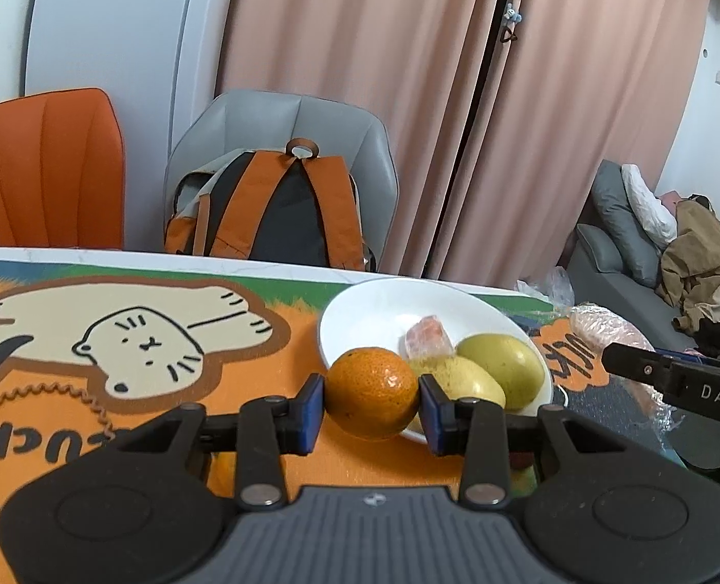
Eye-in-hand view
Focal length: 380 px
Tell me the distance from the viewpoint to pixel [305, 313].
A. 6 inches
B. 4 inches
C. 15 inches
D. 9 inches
C
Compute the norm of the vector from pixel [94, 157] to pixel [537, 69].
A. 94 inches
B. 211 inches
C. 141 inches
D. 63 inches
D
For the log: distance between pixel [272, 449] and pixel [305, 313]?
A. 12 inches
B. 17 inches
A
